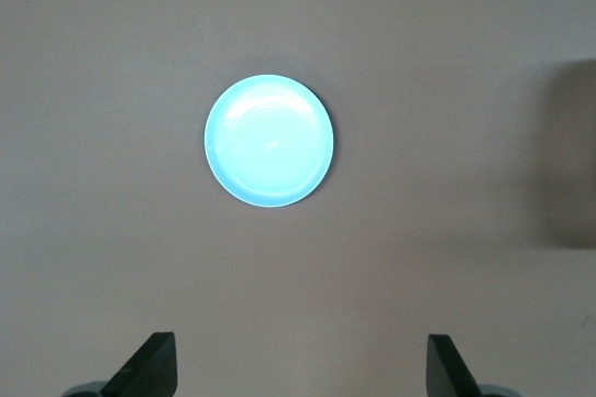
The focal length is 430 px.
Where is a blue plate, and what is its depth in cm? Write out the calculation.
Location: (269, 136)
Endpoints: (268, 75), (268, 206)
Span in the image = 206 - 75 = 131 px
Real span ≈ 18.5 cm
Distance = focal length · real span / span in the image = 430 · 18.5 / 131 = 60.7 cm
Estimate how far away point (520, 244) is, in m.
0.60
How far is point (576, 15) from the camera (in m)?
0.55
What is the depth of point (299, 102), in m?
0.60
